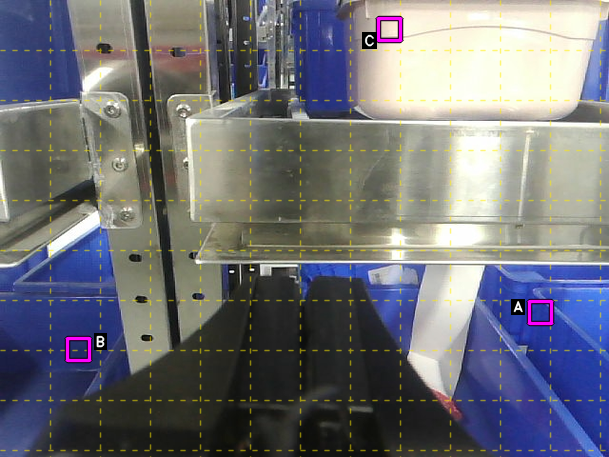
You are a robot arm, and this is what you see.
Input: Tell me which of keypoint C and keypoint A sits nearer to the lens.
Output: keypoint C
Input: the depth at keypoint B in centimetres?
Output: 124.2
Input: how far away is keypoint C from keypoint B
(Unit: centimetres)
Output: 120.6
